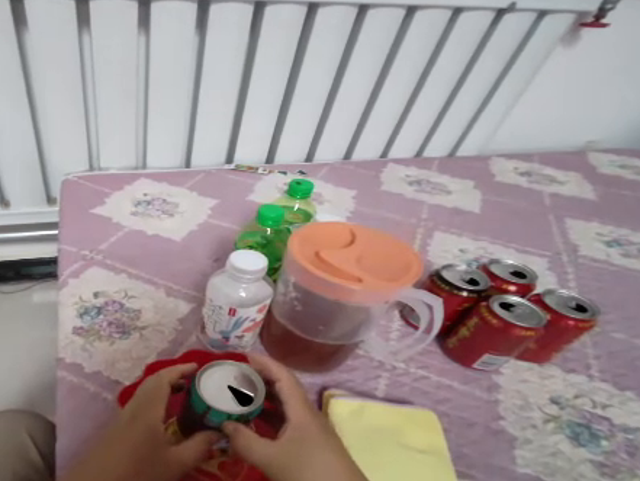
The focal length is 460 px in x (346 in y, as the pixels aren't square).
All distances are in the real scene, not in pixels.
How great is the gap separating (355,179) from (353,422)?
27.11 inches

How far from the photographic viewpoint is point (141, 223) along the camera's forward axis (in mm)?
725

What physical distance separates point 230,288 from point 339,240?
0.127 meters

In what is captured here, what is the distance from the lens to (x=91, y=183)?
0.800 meters

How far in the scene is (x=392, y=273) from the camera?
444mm

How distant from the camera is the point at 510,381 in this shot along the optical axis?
0.630 meters

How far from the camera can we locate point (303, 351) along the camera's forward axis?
0.528 m

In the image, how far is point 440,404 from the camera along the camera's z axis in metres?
0.572

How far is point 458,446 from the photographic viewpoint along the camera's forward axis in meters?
0.533

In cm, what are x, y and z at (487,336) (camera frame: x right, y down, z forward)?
(16.7, 13.5, 58.6)

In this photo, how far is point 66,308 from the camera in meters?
0.534

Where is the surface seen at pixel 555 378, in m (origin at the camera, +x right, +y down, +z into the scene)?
(0.255, 0.209, 0.656)

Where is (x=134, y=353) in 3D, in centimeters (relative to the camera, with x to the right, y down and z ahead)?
(-21.2, 17.5, 50.3)

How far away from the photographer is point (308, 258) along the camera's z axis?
45.0 centimetres

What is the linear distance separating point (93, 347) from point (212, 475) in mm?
210

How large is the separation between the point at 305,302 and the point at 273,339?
0.354 feet
